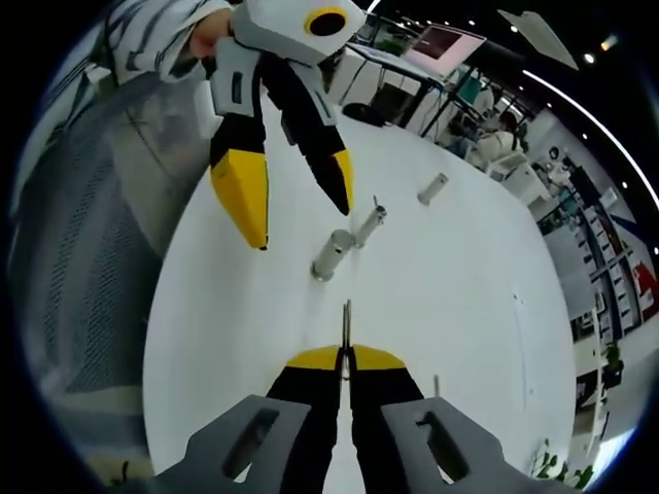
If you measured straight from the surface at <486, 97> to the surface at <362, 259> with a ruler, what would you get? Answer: The distance is about 4.122 meters.
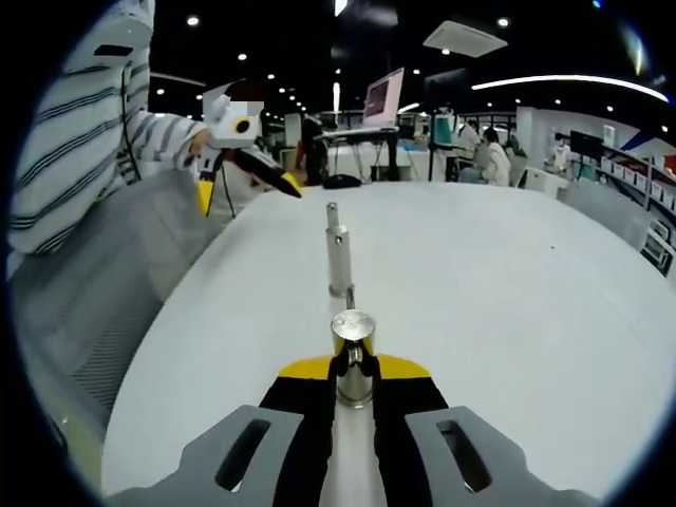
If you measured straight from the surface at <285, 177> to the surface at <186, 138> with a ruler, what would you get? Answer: The distance is about 0.196 meters.
